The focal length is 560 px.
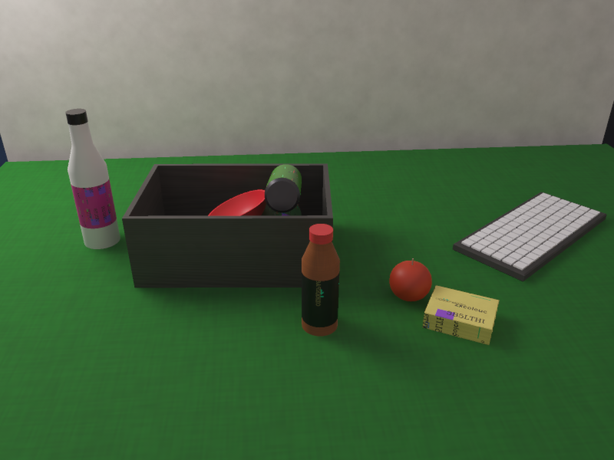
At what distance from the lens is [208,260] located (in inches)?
32.61

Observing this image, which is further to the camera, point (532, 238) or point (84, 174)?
point (532, 238)

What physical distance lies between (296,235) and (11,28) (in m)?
0.837

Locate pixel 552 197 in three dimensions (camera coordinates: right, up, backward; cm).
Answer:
(47.8, 6.4, -108.8)

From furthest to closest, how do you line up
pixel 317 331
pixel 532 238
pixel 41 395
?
pixel 532 238 → pixel 317 331 → pixel 41 395

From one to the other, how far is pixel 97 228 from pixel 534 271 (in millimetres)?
713

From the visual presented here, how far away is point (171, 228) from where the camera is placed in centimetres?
80.2

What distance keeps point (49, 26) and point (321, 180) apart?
70.2cm

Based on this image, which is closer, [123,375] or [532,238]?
[123,375]

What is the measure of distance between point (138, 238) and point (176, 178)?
19.3cm

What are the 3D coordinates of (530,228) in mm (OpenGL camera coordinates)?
(394, 2, -985)

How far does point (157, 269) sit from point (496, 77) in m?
0.931

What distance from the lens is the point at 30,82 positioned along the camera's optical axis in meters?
1.239

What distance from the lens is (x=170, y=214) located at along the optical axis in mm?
1007

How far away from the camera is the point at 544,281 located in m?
0.867

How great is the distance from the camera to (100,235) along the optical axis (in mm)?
940

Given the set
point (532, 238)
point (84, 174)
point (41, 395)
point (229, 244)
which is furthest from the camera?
point (532, 238)

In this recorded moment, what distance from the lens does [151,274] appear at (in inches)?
33.09

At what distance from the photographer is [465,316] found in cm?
74.9

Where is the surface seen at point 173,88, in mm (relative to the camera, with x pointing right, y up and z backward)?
(-305, 322, -1272)

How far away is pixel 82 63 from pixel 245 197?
0.580 m

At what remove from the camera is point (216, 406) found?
2.120 feet

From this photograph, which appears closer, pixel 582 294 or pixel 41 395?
pixel 41 395
